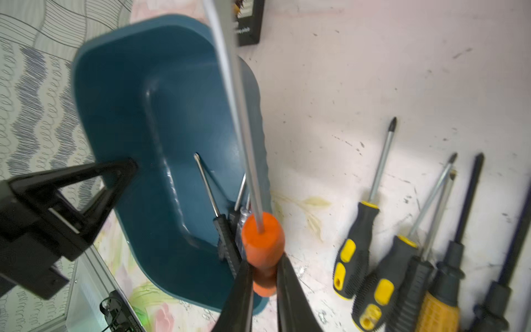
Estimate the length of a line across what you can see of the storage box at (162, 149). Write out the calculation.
Actual size ≈ 24.6 cm
Endpoints: (132, 24), (201, 305)
Size in pixels = √((201 − 132)² + (305 − 24)²) = 289 px
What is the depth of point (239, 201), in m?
0.215
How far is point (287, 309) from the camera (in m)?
0.062
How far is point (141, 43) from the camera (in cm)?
14.5
